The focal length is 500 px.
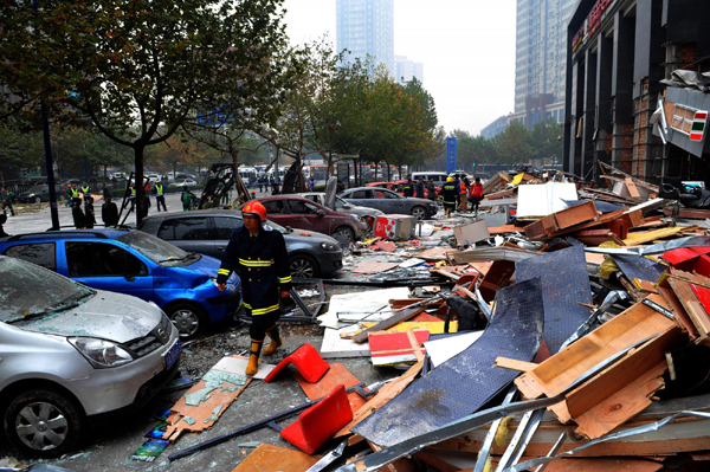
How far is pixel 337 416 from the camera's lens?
402 centimetres

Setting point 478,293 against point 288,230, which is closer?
point 478,293

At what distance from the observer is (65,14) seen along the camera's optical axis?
8672 millimetres

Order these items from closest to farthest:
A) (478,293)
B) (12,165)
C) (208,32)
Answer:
(478,293) < (208,32) < (12,165)

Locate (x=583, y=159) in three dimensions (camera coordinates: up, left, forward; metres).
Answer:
(5.07, -15.10, 33.19)

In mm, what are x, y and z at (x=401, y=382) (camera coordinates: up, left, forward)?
(-1279, -407, 4387)

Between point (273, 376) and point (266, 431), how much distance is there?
0.97 meters

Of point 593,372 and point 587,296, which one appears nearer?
point 593,372

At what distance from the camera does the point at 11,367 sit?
158 inches

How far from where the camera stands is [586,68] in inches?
1407

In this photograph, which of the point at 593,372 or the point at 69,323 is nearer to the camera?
the point at 593,372

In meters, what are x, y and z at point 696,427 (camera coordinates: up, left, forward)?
(-1.15, -2.04, 3.01)

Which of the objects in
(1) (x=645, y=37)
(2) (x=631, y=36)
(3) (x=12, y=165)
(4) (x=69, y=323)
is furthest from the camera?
(3) (x=12, y=165)

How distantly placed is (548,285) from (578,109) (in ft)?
129

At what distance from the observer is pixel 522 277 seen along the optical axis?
529 centimetres

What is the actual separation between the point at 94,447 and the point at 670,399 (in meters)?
4.43

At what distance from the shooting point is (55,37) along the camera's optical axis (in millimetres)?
8703

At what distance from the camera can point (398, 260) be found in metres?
12.2

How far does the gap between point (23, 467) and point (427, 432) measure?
2.91m

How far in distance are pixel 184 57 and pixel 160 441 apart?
1043 cm

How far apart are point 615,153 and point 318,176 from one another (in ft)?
113

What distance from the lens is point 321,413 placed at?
153 inches

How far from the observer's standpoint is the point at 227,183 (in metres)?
18.1
